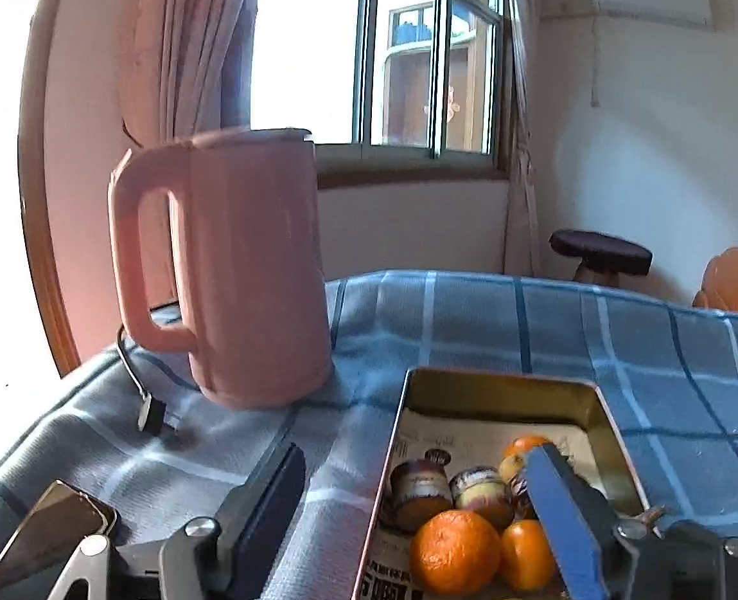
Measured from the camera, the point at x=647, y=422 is 281 millimeters away.
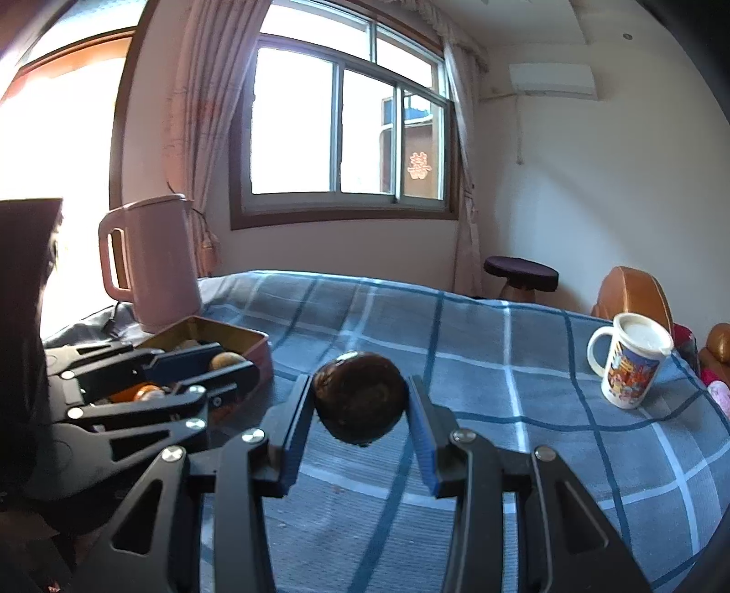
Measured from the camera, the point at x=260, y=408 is 260 millimeters away.
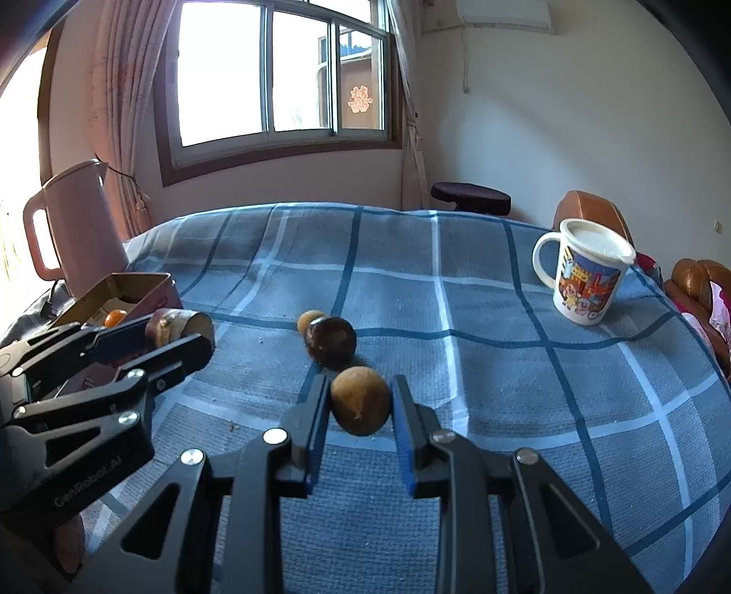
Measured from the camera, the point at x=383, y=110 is 1842 millimeters away.
